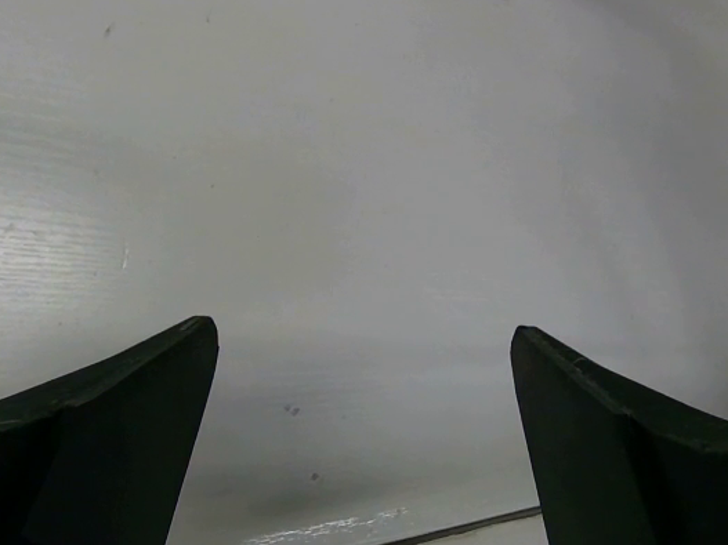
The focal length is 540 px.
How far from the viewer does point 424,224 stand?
348mm

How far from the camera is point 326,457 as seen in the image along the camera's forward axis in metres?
0.303

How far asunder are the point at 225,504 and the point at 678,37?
56.9cm

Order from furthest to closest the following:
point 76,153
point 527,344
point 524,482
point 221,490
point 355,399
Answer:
1. point 524,482
2. point 355,399
3. point 221,490
4. point 76,153
5. point 527,344

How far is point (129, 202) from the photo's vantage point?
0.263m

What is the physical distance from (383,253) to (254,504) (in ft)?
0.515

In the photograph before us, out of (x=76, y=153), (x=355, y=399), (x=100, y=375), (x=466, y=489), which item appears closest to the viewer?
(x=100, y=375)

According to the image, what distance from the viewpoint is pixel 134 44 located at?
270 millimetres

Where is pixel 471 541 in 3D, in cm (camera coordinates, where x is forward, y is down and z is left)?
(34.5, 17.4, -7.0)

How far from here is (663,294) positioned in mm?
474

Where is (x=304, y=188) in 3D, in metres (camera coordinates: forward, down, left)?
(0.309, -0.048, 0.033)

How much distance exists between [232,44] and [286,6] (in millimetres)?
44

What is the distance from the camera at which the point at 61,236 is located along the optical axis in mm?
248

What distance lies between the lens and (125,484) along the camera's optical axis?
0.334 feet

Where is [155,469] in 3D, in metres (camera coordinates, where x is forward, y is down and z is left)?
(0.115, 0.042, 0.044)

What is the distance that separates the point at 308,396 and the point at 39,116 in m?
0.189

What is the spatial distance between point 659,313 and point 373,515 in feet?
1.037

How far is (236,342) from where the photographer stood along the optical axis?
284mm

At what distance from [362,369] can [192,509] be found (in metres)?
0.115

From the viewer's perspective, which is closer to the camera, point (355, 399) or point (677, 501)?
point (677, 501)

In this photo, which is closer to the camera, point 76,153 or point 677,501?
point 677,501

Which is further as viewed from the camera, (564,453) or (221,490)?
(221,490)

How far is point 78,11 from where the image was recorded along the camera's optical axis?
0.258 m
